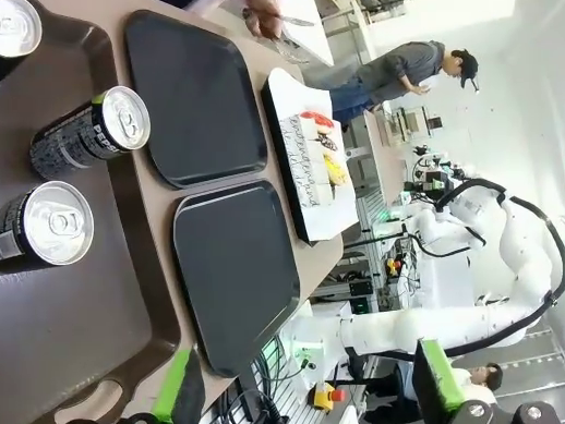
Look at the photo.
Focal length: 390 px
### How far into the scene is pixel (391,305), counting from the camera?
2728 mm

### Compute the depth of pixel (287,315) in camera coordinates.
726 mm

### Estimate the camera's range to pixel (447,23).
3872 mm

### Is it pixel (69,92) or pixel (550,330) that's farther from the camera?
Pixel (550,330)

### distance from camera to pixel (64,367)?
300 mm

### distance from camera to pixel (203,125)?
587 mm

